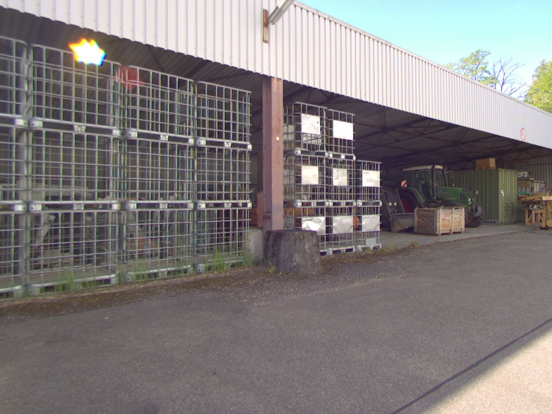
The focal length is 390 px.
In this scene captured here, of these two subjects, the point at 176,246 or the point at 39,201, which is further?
the point at 176,246

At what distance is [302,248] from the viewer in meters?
7.29

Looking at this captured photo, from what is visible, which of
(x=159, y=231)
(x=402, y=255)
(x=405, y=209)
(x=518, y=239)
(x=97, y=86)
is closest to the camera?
(x=97, y=86)

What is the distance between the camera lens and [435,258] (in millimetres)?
8731

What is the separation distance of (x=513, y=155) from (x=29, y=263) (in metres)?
31.6

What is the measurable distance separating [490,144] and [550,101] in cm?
1536

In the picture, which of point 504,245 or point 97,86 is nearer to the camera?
point 97,86

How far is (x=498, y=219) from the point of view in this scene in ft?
62.8

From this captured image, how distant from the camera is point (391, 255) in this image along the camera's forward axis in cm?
924

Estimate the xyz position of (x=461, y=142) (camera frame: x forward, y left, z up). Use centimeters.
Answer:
(2388, -1198, 399)

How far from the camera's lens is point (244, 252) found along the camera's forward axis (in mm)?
7824

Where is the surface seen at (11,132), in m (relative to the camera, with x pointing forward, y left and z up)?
(6.31, 4.11, 1.13)

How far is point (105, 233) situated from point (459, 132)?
2105 centimetres

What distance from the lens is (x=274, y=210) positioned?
820 cm

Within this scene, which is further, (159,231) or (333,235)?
(333,235)

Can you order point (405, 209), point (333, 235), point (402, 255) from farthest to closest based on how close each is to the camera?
1. point (405, 209)
2. point (333, 235)
3. point (402, 255)

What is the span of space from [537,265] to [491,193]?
13350mm

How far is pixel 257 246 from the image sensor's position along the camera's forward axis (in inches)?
335

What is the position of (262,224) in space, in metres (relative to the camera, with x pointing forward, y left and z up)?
(8.51, 0.29, -0.37)

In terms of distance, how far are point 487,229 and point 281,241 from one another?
39.7 feet

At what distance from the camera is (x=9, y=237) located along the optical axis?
581cm

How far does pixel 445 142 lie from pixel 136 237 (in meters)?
23.5

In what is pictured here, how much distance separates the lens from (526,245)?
10.8m
